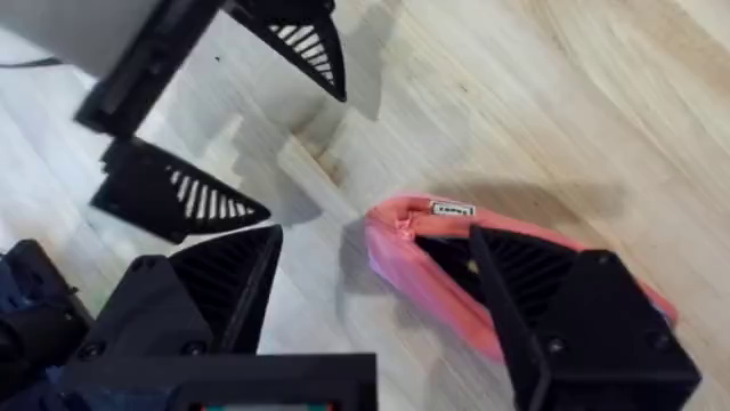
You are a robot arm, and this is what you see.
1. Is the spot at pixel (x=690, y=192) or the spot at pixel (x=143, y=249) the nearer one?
spot at pixel (x=690, y=192)
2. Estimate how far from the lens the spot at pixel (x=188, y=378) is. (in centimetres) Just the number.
9.7
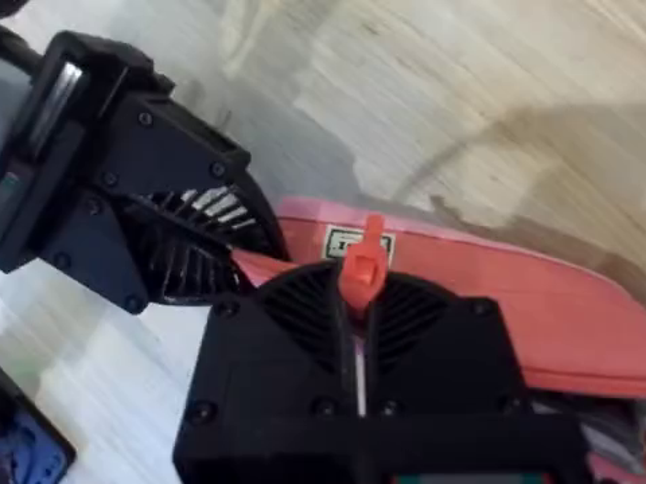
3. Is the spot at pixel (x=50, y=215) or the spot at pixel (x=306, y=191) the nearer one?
spot at pixel (x=50, y=215)
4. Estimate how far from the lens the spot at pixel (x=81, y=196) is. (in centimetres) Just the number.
21.1
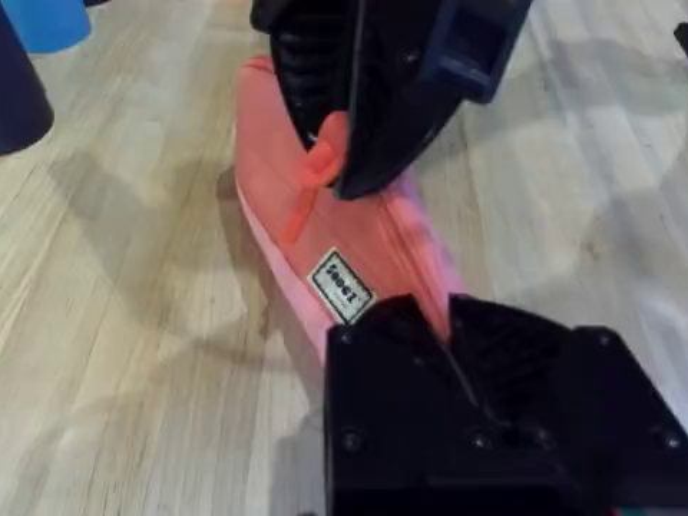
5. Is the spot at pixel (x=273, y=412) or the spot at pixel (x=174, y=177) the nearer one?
spot at pixel (x=273, y=412)
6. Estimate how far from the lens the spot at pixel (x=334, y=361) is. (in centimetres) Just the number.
14.9
